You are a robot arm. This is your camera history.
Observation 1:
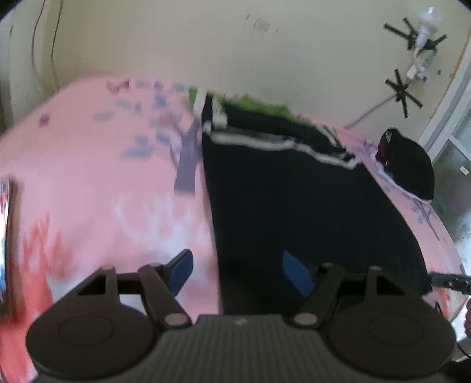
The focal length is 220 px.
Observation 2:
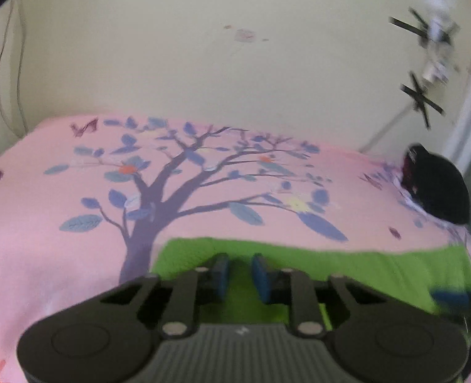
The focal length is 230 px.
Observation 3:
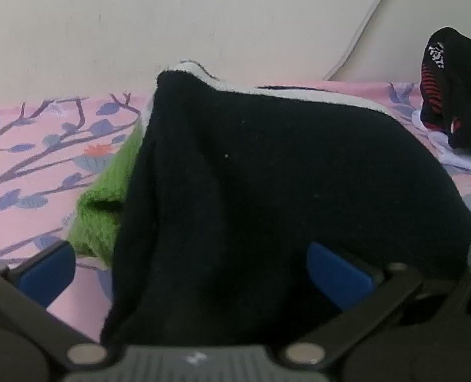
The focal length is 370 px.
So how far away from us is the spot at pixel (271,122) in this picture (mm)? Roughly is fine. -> 167 millimeters
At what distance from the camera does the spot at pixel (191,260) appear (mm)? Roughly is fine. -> 120 millimeters
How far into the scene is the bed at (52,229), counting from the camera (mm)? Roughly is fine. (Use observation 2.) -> 166 millimeters
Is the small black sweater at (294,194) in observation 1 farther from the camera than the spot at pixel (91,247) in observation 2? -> yes
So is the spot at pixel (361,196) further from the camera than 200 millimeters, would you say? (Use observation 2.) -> yes
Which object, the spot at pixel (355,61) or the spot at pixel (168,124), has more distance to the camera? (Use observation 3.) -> the spot at pixel (355,61)
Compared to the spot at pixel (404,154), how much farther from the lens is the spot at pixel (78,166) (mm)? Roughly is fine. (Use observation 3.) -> 116 millimeters
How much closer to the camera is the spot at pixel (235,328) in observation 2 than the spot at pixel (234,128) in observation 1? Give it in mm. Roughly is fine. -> 320 millimeters
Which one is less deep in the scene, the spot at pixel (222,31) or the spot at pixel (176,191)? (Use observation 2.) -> the spot at pixel (176,191)
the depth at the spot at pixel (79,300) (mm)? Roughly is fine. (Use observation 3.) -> 171 millimeters
